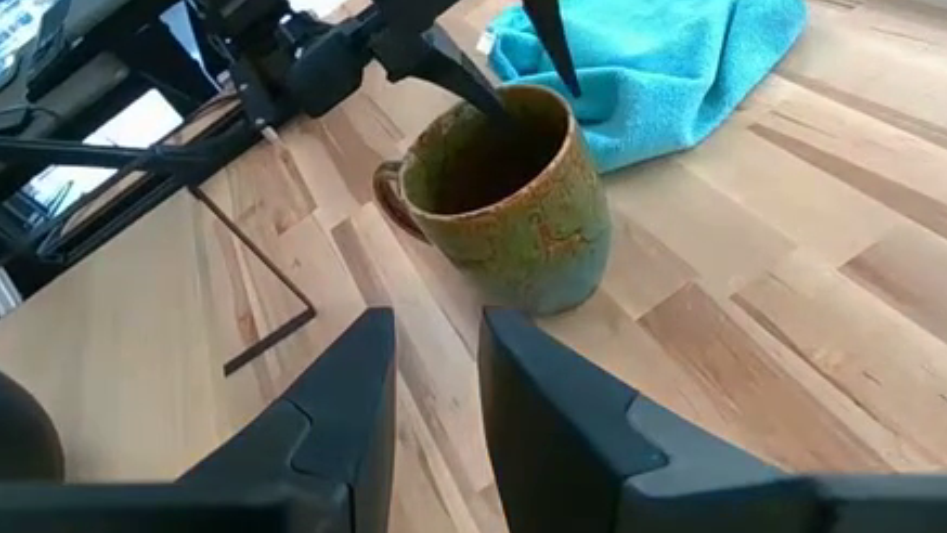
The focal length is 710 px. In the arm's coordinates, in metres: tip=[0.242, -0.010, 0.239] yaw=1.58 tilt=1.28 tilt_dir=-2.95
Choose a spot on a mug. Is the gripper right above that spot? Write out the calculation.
Mug: pixel (525, 204)
Going straight down, the gripper lands: below the picture
Offset right in the picture ≈ -0.014 m
Offset up in the picture ≈ 0.193 m
Picture right, in the arm's axes = (cos(yaw), sin(yaw)) = (cos(1.58), sin(1.58)) = (-0.009, 1.000)
Picture up, in the arm's axes = (-sin(yaw), cos(yaw)) = (-1.000, -0.009)
Move = offset right * picture right + offset up * picture up = -0.014 * (-0.009, 1.000) + 0.193 * (-1.000, -0.009) = (-0.193, -0.016) m
New position = tip + move = (0.242, -0.010) + (-0.193, -0.016) = (0.049, -0.026) m
Length of the move = sqrt((-0.193)^2 + (-0.016)^2) = 0.194 m
Lined up (within 0.02 m)? 0.194 >= 0.02, so no
